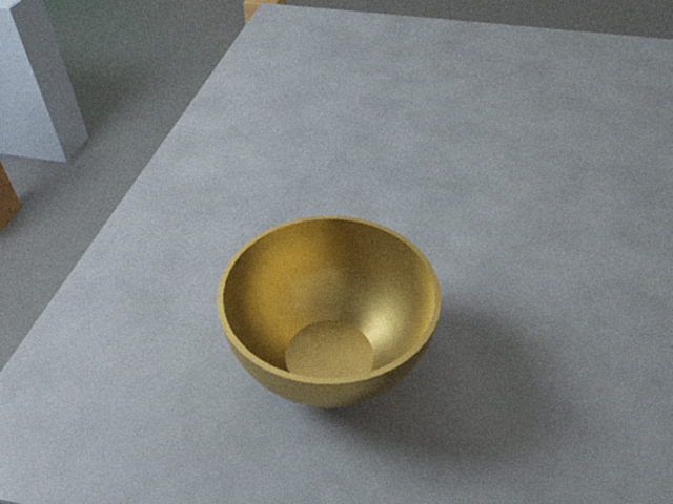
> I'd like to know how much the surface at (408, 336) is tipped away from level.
57 degrees.
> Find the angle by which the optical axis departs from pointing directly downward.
45 degrees.
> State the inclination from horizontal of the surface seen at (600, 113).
0 degrees.
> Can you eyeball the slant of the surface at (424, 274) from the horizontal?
84 degrees.
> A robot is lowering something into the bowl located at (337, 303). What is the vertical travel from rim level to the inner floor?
8.6 centimetres.
